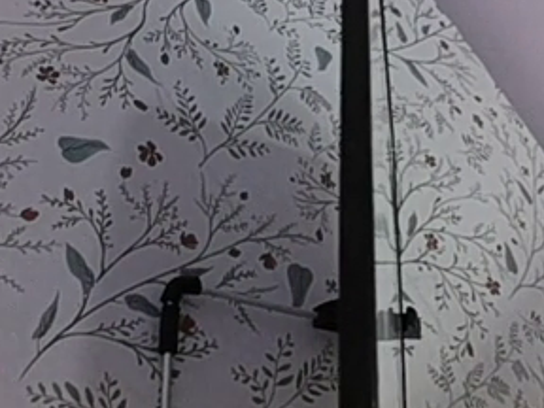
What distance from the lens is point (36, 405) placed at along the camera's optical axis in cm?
28.5

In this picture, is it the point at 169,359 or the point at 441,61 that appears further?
the point at 441,61

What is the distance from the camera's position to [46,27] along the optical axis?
39.4 cm

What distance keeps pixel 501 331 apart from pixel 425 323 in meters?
0.090

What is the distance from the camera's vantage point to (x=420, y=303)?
1.529 feet

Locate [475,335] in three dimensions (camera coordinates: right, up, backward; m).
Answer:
(0.158, -0.105, -0.483)

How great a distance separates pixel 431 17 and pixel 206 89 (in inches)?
14.84

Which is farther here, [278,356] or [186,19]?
[186,19]

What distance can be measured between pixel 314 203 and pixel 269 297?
0.092 m

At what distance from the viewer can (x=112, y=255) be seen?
1.142ft

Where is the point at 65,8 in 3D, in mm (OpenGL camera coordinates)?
(-143, 130, -409)

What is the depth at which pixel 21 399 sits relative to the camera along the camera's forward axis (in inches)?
11.10

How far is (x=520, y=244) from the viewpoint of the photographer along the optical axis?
58.8 centimetres

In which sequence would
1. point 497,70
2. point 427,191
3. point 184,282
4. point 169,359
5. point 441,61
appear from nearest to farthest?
point 169,359
point 184,282
point 427,191
point 441,61
point 497,70

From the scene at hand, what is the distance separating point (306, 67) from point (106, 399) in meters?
0.328

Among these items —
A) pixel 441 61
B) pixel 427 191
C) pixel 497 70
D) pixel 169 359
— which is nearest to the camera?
pixel 169 359

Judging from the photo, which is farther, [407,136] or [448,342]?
[407,136]

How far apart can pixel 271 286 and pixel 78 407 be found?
14.8 centimetres

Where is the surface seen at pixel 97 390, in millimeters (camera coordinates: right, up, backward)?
(-88, -92, -306)

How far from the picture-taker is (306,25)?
560 millimetres

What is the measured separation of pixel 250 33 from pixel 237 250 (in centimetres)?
20.1

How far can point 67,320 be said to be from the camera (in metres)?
0.315

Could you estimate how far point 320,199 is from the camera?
46.2 cm
